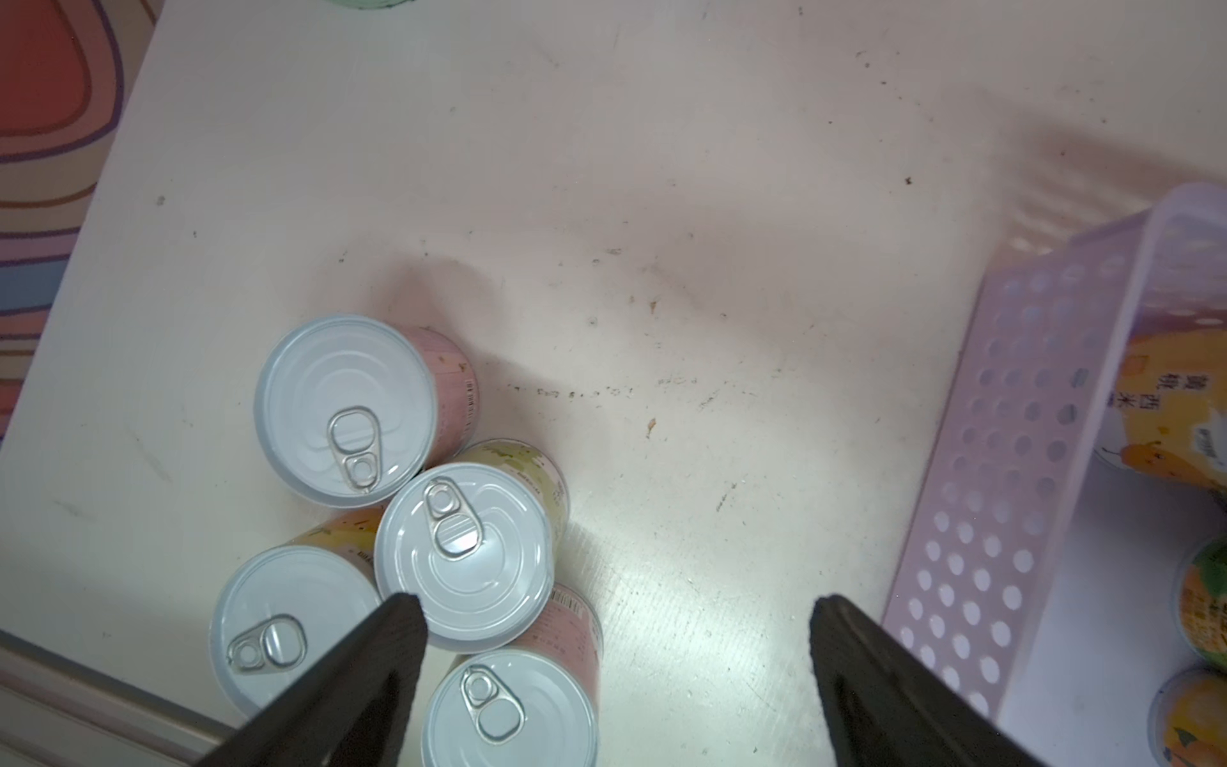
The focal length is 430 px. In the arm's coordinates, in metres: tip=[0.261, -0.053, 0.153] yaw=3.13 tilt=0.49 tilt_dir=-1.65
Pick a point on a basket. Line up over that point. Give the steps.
Basket: at (995, 465)
Going straight down, the gripper lands at: (604, 477)
Error right in the image ≈ 0.179 m
Error up in the image ≈ 0.014 m
Image right, in the arm's axes = (cos(yaw), sin(yaw)) = (cos(3.13), sin(3.13)) = (-1.000, 0.012)
Image up, in the arm's axes = (-sin(yaw), cos(yaw)) = (-0.012, -1.000)
Move = error right × image right + error up × image up = 0.179 × (-1.000, 0.012) + 0.014 × (-0.012, -1.000) = (-0.179, -0.012) m
New position = tip + move = (0.261, -0.053) + (-0.179, -0.012) = (0.082, -0.065) m
Distance to move = √((-0.179)² + (-0.012)²) = 0.179 m
Lined up before the move (within 0.02 m)? 0.179 ≥ 0.02, so no
